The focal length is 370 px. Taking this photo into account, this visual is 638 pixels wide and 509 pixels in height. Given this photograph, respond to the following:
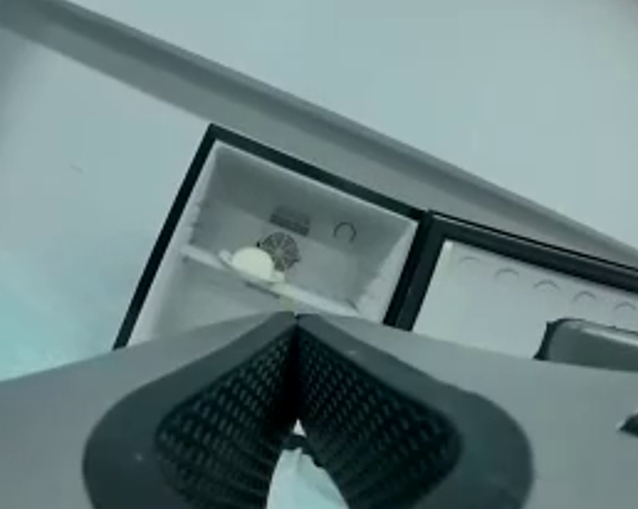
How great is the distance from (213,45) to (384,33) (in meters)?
0.56

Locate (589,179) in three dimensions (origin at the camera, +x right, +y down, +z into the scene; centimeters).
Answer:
(104.8, -22.2, 127.0)

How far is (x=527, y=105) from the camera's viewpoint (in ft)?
3.87

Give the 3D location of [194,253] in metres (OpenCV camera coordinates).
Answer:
(-0.217, 0.004, 0.651)

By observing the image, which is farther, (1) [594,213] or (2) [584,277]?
(1) [594,213]

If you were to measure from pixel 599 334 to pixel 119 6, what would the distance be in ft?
4.33

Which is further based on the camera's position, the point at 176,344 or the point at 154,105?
the point at 154,105

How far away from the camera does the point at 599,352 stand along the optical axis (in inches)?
4.91

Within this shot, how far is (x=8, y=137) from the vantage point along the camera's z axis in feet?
3.34

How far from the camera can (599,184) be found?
1.28 metres

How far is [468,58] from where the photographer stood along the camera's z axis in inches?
43.97

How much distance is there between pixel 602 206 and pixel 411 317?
1217mm

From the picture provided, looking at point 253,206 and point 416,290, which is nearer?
point 416,290

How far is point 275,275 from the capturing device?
697mm

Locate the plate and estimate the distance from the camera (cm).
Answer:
(255, 263), 66.7 cm

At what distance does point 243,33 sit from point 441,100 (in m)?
0.68

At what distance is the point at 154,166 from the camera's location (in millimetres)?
1117

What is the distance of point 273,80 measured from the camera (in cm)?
101.6
